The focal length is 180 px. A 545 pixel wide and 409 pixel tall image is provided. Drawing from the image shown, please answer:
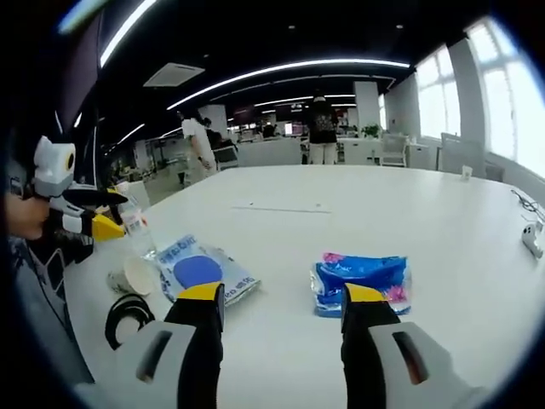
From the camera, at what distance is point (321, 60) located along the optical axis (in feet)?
9.21

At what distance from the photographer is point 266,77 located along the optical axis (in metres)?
4.07

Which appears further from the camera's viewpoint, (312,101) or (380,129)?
(380,129)

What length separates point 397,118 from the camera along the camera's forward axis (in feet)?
12.89

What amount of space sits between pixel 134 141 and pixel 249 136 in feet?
13.01

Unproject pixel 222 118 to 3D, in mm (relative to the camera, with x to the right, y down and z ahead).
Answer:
(-1942, -2945, 5243)

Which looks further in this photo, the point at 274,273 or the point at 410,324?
the point at 274,273

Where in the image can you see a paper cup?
(136,277)

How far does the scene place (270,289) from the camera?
24.0 centimetres

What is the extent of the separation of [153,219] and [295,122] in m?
3.25

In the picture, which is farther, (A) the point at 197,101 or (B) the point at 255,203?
(A) the point at 197,101

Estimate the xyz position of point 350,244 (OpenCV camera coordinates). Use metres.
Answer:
(0.130, 0.069, 0.313)

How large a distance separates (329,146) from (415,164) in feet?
5.07

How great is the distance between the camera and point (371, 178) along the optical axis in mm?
671

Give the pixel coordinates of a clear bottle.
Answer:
[136,230]

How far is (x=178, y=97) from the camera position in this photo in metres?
3.74

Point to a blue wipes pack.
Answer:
(362, 281)

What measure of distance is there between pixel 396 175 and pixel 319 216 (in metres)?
0.53

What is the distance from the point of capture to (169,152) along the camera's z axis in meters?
4.60

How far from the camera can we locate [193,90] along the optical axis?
11.917 feet
